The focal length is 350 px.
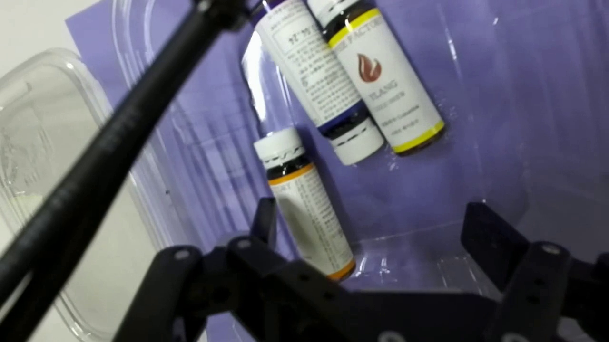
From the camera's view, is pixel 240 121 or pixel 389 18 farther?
pixel 240 121

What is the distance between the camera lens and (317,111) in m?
0.15

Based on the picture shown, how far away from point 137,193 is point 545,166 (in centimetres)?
21.9

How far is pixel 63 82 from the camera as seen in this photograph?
202 mm

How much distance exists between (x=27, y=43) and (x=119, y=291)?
0.533ft

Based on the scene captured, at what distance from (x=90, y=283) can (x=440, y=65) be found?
0.845ft

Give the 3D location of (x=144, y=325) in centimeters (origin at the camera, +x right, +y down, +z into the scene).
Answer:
(-3.7, 3.5, 8.0)

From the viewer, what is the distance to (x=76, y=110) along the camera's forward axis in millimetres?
205

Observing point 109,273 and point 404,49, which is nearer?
point 404,49

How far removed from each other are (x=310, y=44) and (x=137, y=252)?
17.1 centimetres

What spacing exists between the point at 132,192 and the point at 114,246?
43mm

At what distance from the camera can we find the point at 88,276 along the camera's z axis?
0.24 meters

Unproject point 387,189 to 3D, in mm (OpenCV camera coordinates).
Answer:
(42, 9, 179)

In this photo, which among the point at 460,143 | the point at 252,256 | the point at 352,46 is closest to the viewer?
the point at 252,256

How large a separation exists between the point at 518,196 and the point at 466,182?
0.03m

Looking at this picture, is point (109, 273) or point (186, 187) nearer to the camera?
point (186, 187)

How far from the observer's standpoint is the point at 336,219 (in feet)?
0.57

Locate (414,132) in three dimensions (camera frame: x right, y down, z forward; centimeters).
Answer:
(4.6, -1.7, 14.8)

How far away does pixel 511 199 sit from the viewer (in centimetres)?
16.9

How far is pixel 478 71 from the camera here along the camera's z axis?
0.513ft

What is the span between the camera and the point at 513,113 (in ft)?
0.52

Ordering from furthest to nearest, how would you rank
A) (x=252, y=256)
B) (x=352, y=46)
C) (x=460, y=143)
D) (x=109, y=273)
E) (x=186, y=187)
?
(x=109, y=273)
(x=186, y=187)
(x=460, y=143)
(x=352, y=46)
(x=252, y=256)

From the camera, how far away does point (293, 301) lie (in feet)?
0.28
